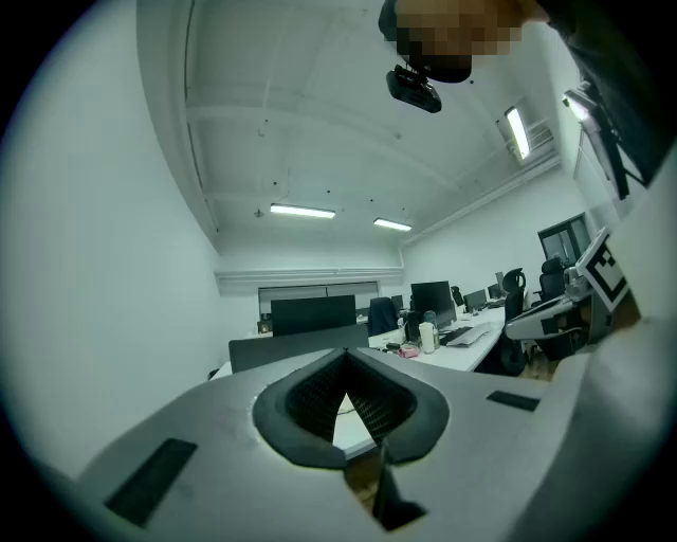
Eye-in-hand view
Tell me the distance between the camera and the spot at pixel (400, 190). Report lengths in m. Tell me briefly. Looks like 3.24 meters.
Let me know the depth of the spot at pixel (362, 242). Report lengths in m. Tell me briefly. The camera is 4.64 meters from the spot at pixel (362, 242).
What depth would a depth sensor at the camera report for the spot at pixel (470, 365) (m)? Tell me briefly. Approximately 0.56 meters.
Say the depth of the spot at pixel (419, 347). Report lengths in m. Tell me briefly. Estimated at 1.01 meters.
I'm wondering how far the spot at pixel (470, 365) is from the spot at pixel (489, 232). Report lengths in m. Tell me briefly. 3.73 meters or so.
